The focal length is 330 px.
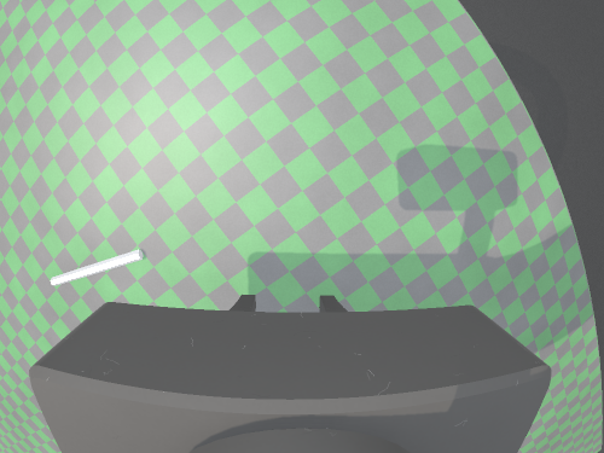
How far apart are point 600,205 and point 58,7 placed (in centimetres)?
154.3

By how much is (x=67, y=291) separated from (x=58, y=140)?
0.080 meters

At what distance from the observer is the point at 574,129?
0.865 m

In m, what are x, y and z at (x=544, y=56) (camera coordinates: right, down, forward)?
(0.832, -0.577, 0.810)

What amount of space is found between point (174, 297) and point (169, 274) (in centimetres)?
1.2

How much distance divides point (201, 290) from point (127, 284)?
0.127ft

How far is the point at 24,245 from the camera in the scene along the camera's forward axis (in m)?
0.139

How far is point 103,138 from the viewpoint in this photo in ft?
0.424

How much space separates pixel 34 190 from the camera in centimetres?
13.3

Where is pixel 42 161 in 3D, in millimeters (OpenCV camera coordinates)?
(-132, -33, 130)

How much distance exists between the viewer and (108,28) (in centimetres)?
11.8

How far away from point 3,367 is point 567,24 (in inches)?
63.05

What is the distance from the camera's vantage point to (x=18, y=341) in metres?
0.153

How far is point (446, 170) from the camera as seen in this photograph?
0.446ft

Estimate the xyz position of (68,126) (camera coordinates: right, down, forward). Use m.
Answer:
(-0.113, -0.048, 0.127)

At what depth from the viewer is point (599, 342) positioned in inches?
42.23

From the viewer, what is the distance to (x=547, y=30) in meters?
0.788
